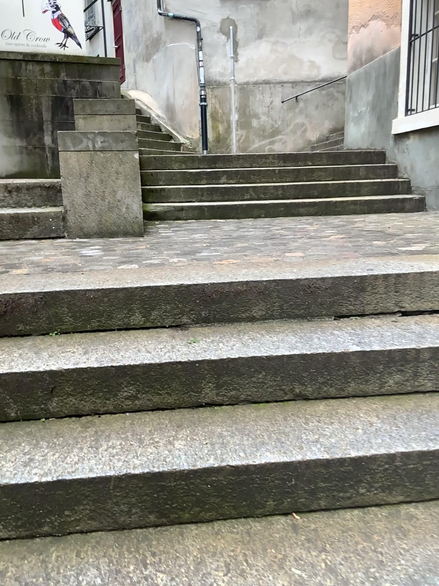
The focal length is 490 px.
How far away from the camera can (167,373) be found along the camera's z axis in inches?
59.6

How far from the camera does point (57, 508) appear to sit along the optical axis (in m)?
1.24

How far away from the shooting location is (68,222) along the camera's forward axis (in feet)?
10.2

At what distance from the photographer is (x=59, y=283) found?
178 centimetres

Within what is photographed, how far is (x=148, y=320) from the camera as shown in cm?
179

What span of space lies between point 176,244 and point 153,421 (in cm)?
135

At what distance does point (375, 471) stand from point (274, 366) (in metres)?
0.42

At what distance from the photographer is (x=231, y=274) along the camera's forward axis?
184 centimetres

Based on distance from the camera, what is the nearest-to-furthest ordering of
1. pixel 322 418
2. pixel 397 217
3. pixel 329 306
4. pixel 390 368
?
1. pixel 322 418
2. pixel 390 368
3. pixel 329 306
4. pixel 397 217

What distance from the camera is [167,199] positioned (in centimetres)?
480

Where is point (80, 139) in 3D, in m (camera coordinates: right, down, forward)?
(-0.87, -0.92, 3.07)

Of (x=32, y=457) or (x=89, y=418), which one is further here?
(x=89, y=418)

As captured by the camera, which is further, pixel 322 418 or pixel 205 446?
pixel 322 418

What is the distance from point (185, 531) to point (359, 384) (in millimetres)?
703

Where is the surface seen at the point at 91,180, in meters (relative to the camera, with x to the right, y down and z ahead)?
(-0.81, -0.67, 3.11)

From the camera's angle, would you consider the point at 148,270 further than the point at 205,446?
Yes

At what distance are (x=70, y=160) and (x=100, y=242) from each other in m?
0.65

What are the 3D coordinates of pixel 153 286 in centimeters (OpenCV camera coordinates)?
(-24, 0, 177)

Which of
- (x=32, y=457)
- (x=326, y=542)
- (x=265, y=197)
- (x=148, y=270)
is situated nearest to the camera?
(x=326, y=542)

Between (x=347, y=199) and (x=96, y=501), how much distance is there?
388 cm

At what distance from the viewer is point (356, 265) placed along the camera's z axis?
6.47 feet

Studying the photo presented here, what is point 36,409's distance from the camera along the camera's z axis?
1.51 meters

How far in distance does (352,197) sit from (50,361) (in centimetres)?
371
